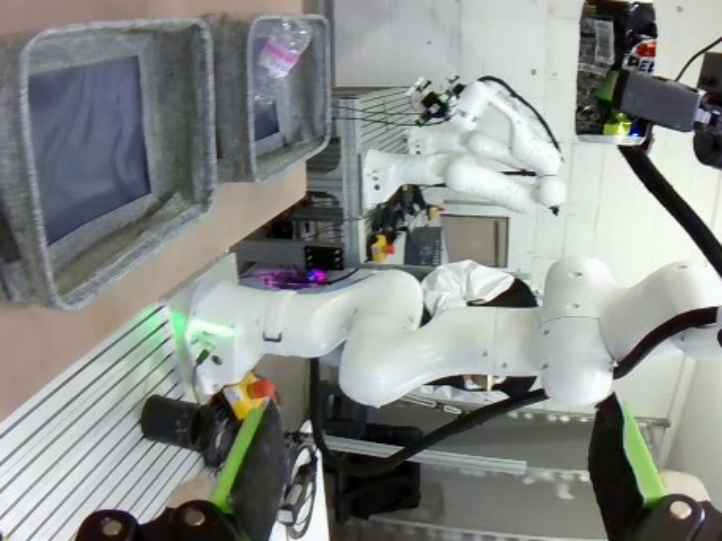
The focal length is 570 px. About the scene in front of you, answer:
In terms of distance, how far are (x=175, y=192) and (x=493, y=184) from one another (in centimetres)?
144.2

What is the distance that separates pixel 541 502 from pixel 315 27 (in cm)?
326.0

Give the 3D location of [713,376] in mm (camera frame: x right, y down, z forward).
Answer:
(2152, 663, 3002)

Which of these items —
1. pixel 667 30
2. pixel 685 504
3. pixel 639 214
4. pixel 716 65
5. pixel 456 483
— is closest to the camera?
pixel 685 504

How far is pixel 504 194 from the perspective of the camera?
1.927 metres

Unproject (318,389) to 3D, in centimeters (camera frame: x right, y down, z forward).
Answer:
(-28.5, 78.0, 370.6)

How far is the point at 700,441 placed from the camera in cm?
308.2

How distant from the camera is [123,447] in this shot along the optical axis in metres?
0.817

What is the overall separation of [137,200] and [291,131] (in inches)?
16.15

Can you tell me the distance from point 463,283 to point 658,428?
2825 mm

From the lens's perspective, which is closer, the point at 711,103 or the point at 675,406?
the point at 711,103

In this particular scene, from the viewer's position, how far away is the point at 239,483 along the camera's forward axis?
112 mm

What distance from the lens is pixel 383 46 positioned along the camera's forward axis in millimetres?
3266

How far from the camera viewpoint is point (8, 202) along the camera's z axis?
0.364 metres

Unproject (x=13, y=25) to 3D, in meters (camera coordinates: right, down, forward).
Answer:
(-0.303, -0.207, 0.395)

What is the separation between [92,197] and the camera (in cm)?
52.9

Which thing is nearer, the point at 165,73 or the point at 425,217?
the point at 165,73

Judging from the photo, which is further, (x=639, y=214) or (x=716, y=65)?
(x=639, y=214)

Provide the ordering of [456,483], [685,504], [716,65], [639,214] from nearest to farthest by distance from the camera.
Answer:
[685,504] < [716,65] < [639,214] < [456,483]

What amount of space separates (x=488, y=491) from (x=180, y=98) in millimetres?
3392

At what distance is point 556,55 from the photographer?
298.8 centimetres

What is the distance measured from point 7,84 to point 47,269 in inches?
5.47

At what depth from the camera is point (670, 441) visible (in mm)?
3624
